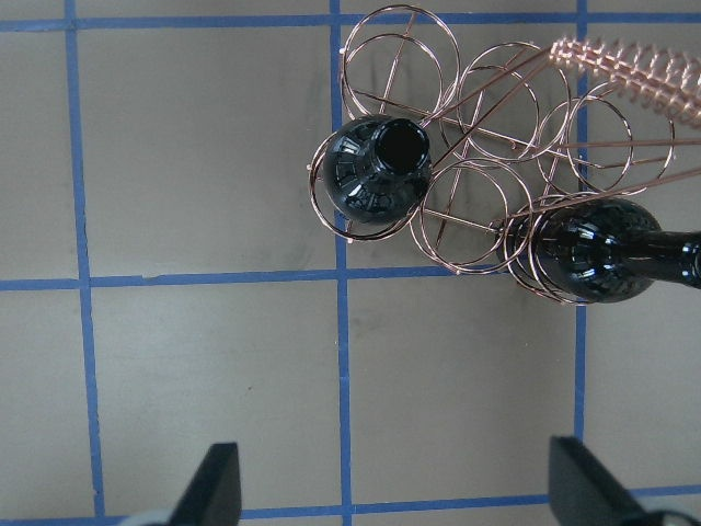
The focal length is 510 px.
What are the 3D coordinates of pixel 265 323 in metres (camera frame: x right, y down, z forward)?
(-0.089, 0.062, 0.491)

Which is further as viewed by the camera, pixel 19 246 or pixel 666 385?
pixel 666 385

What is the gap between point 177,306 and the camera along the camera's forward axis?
1.594 feet

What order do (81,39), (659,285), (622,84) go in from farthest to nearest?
(659,285) → (81,39) → (622,84)

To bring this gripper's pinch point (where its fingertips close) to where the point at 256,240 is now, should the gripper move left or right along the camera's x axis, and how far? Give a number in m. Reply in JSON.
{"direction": "left", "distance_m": 0.107}

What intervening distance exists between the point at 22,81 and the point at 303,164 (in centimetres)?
26.8

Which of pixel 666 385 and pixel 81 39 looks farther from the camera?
pixel 666 385

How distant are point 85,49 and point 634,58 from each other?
1.538 feet

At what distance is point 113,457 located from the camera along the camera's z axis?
49.5cm

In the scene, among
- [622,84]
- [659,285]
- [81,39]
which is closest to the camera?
[622,84]

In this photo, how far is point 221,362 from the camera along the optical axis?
0.49m

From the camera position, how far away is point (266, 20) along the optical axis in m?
0.47

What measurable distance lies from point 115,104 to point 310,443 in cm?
37.3

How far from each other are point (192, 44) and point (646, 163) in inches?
17.67

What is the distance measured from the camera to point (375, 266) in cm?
49.1

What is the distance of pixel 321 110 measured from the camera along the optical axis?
476 mm

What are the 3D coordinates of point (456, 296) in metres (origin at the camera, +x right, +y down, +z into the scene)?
(0.097, 0.036, 0.497)

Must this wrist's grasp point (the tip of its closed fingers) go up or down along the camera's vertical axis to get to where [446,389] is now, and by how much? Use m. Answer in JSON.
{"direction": "down", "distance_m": 0.069}

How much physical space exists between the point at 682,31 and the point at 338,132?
0.39m

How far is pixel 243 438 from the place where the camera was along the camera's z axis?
1.637 ft

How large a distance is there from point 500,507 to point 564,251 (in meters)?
0.31

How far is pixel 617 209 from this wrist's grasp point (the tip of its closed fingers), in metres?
0.25

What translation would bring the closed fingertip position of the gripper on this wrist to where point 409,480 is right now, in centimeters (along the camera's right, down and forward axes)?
(4.2, 16.2, 35.0)

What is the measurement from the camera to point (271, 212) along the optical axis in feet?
1.58

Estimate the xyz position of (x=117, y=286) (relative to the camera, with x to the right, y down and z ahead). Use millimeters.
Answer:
(-228, 25, 482)

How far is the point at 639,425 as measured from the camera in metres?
0.52
